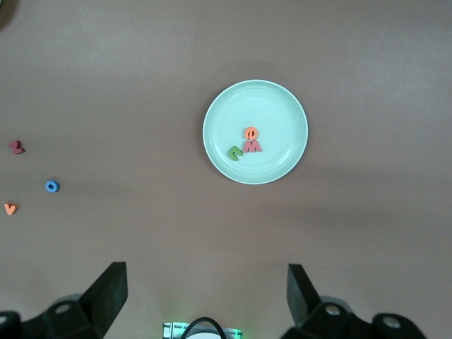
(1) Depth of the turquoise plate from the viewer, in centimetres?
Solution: About 52.9 centimetres from the camera.
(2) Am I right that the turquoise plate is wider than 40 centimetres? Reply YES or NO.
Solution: NO.
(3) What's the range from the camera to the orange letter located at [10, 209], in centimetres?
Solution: The camera is 59.6 centimetres from the orange letter located at [10, 209].
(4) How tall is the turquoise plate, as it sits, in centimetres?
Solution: It's 2.1 centimetres tall.
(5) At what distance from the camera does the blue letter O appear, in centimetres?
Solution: I'd say 57.7 centimetres.
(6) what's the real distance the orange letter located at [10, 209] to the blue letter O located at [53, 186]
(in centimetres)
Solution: Roughly 11.9 centimetres.
